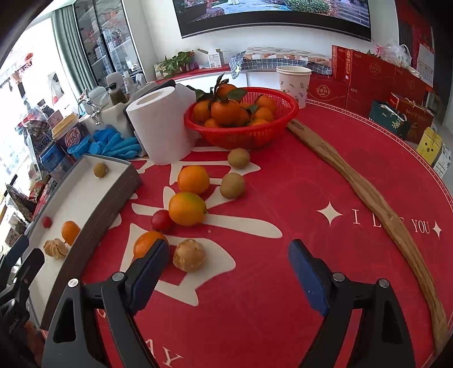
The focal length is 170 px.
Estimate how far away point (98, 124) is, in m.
0.266
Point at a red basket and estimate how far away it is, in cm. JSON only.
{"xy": [247, 137], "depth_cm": 20.3}
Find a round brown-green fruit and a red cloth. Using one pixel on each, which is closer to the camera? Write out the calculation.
Round brown-green fruit: at (233, 184), depth ≈ 17.4 cm
Red cloth: at (252, 317), depth ≈ 11.1 cm
Compare the depths: 11.1 < 17.4
Closer: red cloth
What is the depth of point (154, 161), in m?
0.249
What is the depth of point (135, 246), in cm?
13.6
